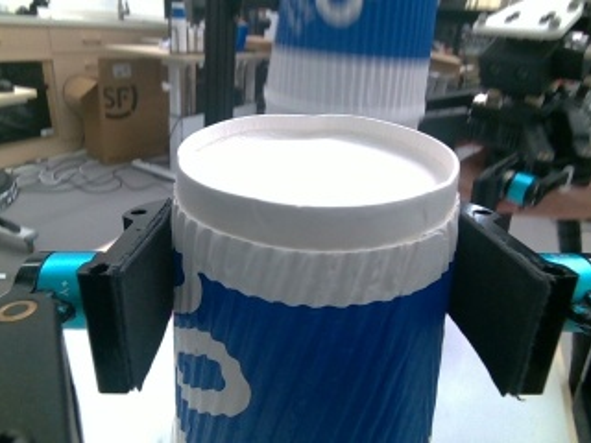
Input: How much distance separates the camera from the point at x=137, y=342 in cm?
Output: I'd say 7.6 centimeters.
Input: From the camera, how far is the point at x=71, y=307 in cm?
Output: 7.8 centimeters from the camera.
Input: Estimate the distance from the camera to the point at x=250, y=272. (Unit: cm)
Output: That's 7.2 centimeters.
